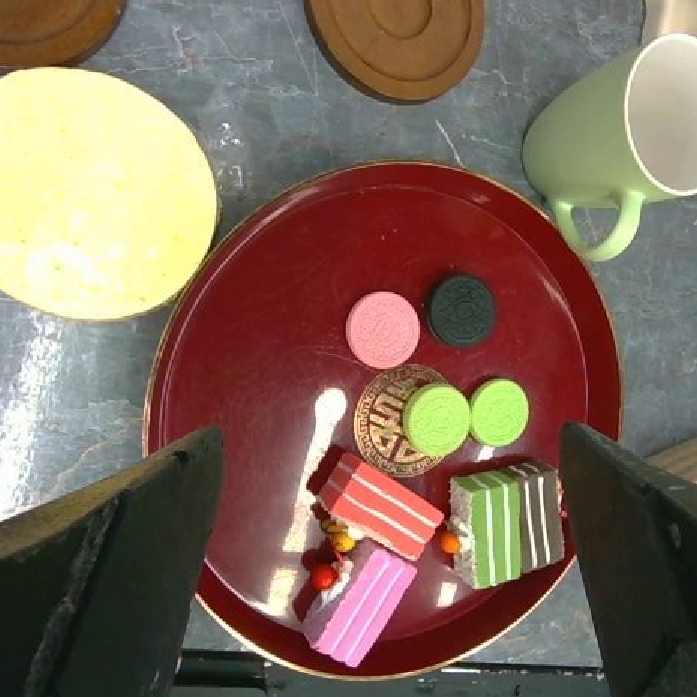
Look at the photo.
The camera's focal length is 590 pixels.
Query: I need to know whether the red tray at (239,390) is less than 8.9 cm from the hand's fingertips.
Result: no
